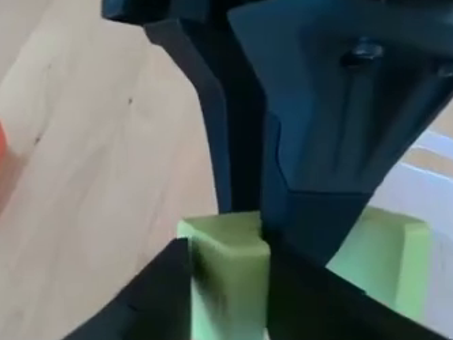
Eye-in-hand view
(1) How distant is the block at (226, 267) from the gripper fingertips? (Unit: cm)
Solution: 1.5
